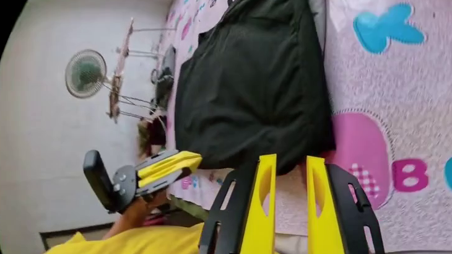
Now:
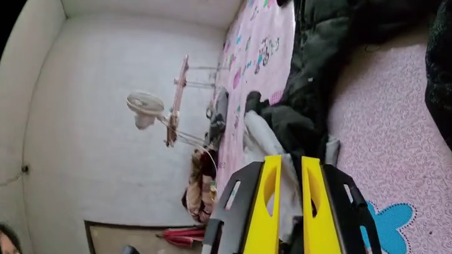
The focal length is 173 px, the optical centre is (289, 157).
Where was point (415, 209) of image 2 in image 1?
[410, 4]
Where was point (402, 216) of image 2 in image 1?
[402, 11]
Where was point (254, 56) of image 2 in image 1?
out of view
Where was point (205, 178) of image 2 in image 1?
[154, 147]
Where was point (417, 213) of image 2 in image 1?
[413, 6]
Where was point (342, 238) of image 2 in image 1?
on the gripper
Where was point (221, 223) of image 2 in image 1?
on the gripper
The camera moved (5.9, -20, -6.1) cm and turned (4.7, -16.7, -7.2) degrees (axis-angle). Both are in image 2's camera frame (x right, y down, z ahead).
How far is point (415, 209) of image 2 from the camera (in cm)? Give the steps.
Same point in image 1: (410, 4)
Lens distortion: too large to triangulate
Estimated depth ≈ 14.6 cm
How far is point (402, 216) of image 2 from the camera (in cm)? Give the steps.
Same point in image 1: (402, 11)
Lens distortion: too large to triangulate
Estimated depth ≈ 15.7 cm
